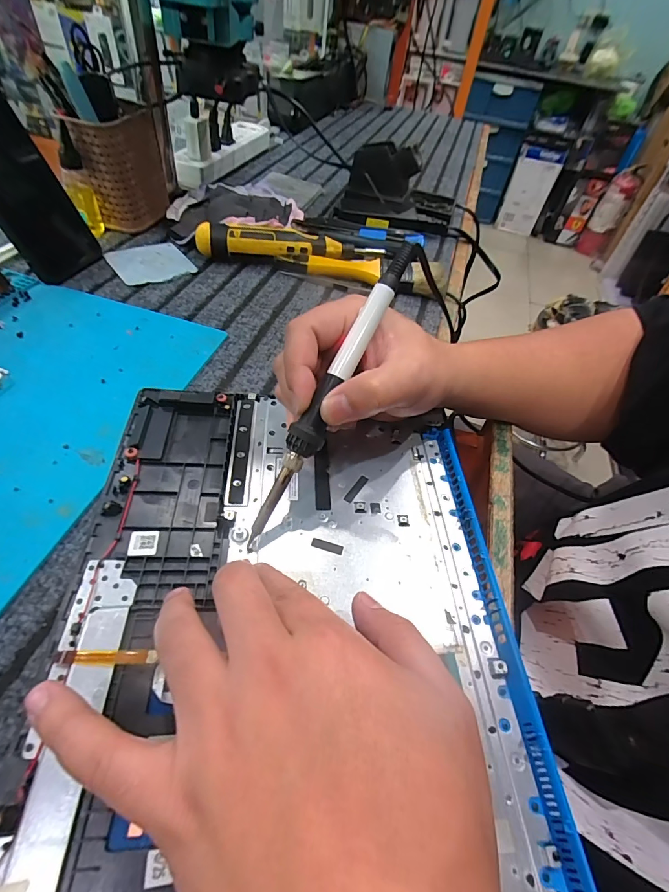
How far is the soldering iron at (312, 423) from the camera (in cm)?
24.2
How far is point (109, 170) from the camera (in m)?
0.429
